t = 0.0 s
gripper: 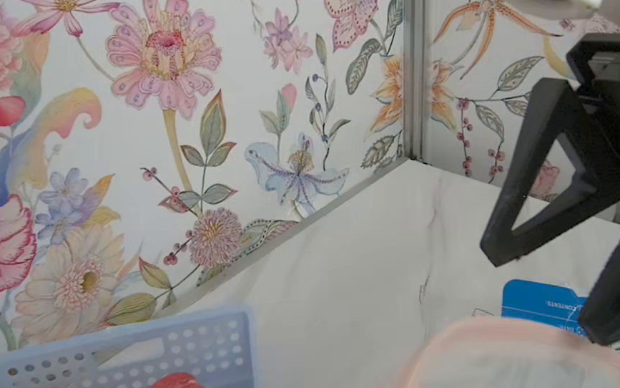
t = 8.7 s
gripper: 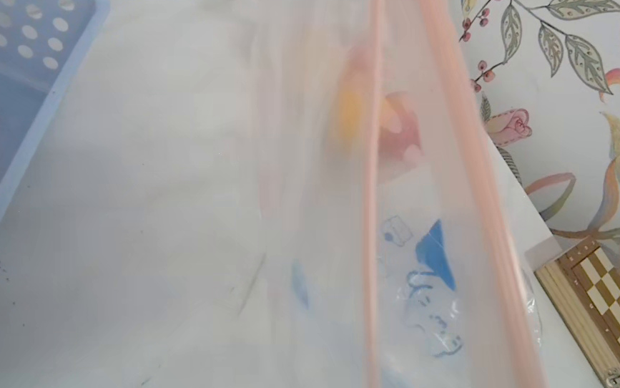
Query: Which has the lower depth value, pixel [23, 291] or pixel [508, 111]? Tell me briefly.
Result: The closer one is pixel [23, 291].
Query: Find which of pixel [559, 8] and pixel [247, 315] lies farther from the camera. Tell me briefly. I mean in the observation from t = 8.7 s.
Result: It would be pixel [559, 8].
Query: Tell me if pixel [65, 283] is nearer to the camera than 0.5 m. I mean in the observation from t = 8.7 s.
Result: yes
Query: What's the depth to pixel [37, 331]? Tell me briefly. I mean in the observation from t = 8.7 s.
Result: Pixel [37, 331] sits about 0.252 m away.
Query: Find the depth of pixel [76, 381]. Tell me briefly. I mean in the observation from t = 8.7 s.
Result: It's about 0.251 m away.
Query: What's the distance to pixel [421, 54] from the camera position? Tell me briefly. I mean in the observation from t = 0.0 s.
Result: About 0.899 m from the camera.
